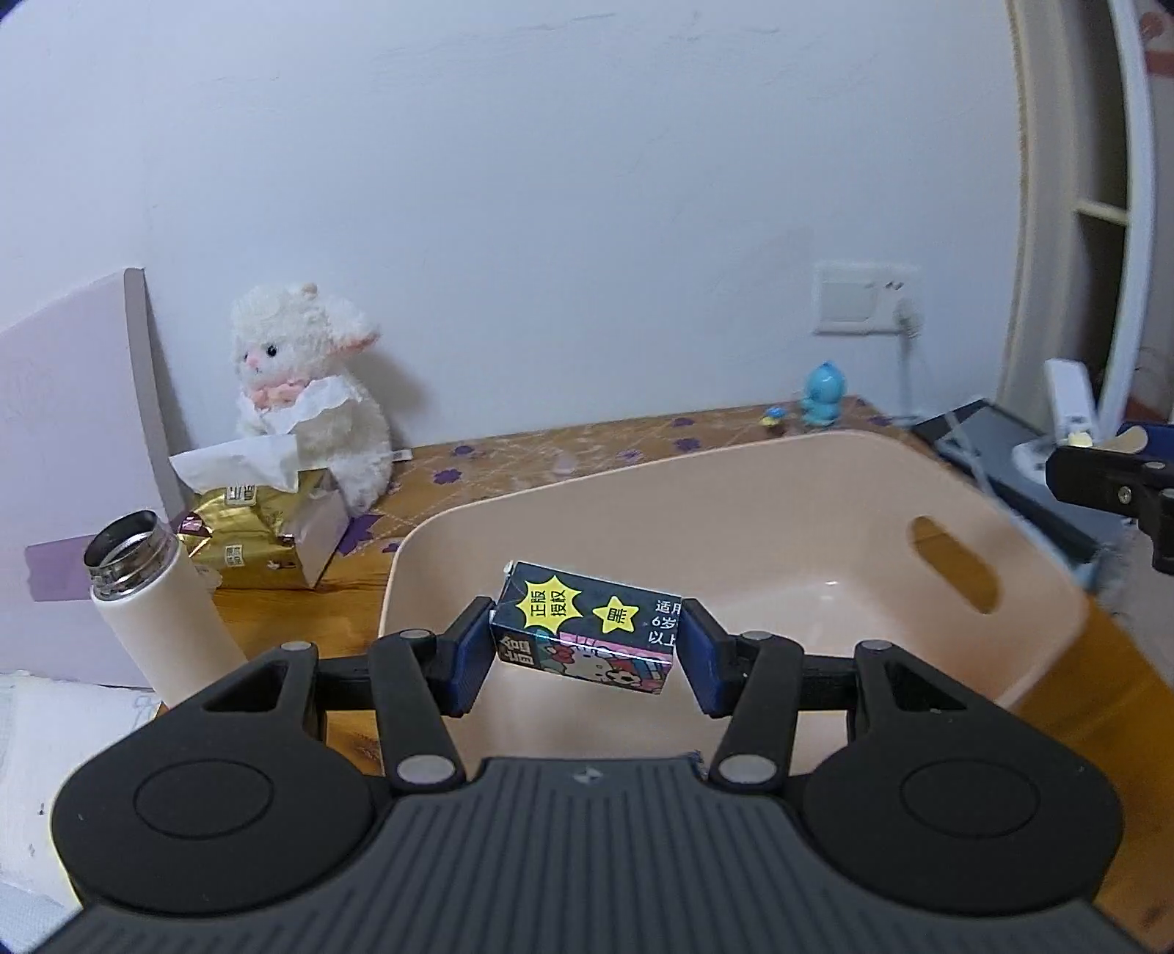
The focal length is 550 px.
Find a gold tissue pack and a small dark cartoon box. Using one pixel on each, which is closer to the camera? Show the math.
Gold tissue pack: pixel (249, 543), depth ≈ 37.8 cm
Small dark cartoon box: pixel (587, 635), depth ≈ 13.4 cm
Comparison: 13.4 < 37.8
Answer: small dark cartoon box
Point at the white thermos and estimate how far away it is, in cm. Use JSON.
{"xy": [157, 601], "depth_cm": 20.0}
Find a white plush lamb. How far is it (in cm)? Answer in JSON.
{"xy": [309, 390], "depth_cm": 43.4}
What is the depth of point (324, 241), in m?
0.473
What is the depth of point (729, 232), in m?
0.537
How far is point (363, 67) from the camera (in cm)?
38.9
